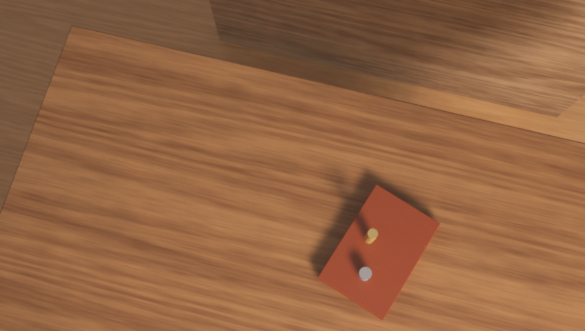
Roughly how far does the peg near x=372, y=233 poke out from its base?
Approximately 0.032 m
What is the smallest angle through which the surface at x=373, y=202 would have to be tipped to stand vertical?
Approximately 90 deg
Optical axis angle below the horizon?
Approximately 75 deg
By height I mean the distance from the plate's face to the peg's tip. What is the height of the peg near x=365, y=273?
Approximately 0.013 m
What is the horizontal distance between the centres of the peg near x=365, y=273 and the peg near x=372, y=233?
Approximately 0.036 m
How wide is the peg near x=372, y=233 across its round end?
Approximately 0.010 m
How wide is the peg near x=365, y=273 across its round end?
Approximately 0.012 m
